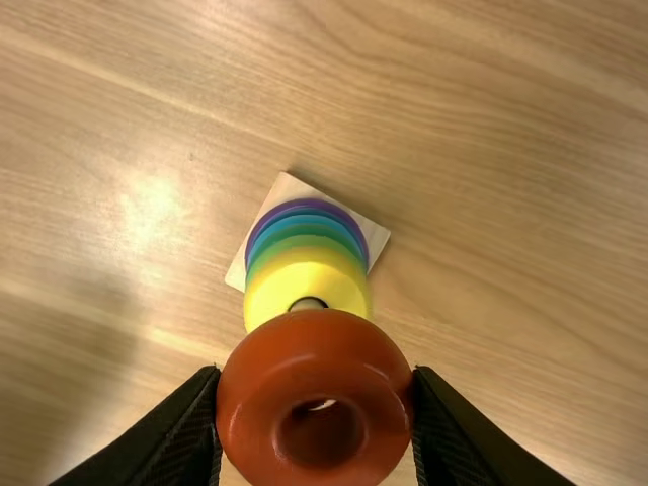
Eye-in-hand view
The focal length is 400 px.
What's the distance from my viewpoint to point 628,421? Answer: Approximately 0.313 meters
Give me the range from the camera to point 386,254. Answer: Approximately 0.283 meters
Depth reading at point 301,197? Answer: Approximately 0.253 meters
